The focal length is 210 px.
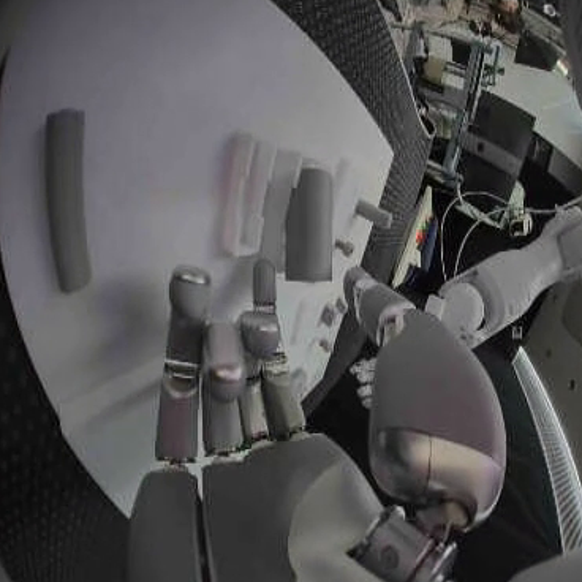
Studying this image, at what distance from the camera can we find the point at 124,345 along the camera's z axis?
0.094 m

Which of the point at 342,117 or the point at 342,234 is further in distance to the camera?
the point at 342,234

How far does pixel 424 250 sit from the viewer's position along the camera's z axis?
1.442 m

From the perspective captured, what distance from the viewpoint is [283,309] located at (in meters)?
0.209

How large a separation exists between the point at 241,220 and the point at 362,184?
0.173 m

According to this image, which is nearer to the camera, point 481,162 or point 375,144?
point 375,144

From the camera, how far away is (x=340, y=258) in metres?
0.264

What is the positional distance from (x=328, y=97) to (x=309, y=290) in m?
0.152

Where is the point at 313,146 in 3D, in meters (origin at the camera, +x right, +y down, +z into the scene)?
(0.016, -0.090, 0.151)

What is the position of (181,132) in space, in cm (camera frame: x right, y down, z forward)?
(-5.1, -5.9, 8.2)

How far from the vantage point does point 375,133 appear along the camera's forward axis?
0.217 m

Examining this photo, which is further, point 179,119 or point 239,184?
point 239,184

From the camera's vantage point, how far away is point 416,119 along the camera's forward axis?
32.0 centimetres

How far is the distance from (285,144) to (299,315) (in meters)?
0.149

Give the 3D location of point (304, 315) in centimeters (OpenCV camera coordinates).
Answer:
(1.6, 2.3, 24.9)

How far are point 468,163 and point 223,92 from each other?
1246 millimetres

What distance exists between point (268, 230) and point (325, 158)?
73mm

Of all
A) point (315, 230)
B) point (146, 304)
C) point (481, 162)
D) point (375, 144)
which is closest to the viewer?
point (146, 304)

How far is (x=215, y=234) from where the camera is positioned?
120 mm

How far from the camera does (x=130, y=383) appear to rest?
10.3 centimetres

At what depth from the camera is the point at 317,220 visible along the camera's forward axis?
0.130 metres

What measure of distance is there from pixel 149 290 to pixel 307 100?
0.137 metres

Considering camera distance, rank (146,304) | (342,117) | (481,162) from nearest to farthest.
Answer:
1. (146,304)
2. (342,117)
3. (481,162)
